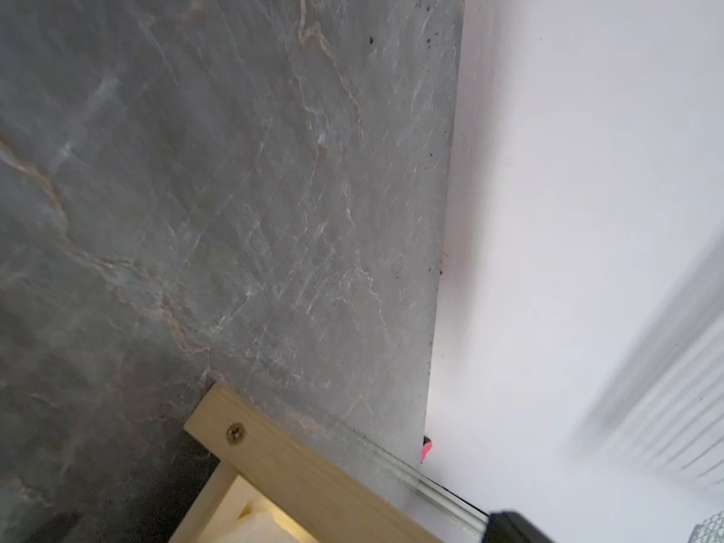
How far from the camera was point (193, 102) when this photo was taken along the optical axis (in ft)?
0.333

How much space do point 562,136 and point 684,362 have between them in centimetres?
21.7

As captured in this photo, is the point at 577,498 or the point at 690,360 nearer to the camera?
the point at 690,360

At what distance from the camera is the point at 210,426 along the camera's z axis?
136mm

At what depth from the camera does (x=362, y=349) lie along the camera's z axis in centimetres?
27.1

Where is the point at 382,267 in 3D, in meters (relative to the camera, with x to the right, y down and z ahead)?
(0.009, -0.001, 0.257)

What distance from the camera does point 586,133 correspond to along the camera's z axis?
0.929 feet

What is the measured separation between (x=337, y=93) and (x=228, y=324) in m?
0.089

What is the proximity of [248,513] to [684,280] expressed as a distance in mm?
324

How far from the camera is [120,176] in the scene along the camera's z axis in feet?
0.290

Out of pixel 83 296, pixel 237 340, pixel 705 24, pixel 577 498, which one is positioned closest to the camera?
pixel 83 296

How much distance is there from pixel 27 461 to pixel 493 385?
1.648 feet

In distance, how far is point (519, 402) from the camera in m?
0.525

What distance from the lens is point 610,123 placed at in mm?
275

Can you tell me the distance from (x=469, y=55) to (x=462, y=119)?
1.56 inches

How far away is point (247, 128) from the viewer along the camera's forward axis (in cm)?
12.1

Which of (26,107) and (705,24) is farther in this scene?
(705,24)

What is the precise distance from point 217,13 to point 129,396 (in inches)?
3.90

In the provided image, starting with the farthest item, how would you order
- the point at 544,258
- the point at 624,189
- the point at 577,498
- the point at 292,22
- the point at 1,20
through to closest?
the point at 577,498
the point at 544,258
the point at 624,189
the point at 292,22
the point at 1,20

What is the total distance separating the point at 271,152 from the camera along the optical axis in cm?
13.4

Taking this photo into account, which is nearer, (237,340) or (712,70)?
(237,340)

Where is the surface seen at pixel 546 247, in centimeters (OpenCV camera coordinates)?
(13.4, -1.5, 35.4)

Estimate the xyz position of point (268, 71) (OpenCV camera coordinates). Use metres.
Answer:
(-0.028, -0.055, 0.123)
